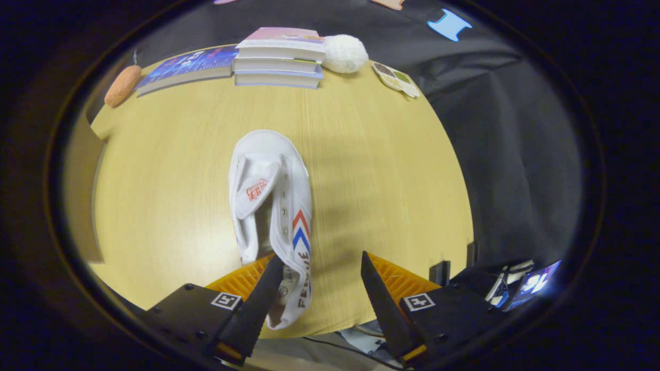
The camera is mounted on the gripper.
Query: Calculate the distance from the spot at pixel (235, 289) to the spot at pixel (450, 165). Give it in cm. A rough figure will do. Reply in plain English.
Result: Straight-line distance, the spot at pixel (235, 289) to the spot at pixel (450, 165): 51 cm.
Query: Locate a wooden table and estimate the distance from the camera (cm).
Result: (379, 173), 28 cm
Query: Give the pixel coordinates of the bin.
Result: I don't see the bin anywhere in the frame.
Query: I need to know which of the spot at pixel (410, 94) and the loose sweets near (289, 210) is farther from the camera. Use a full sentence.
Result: I'd need a view that shows the loose sweets, and this one doesn't.
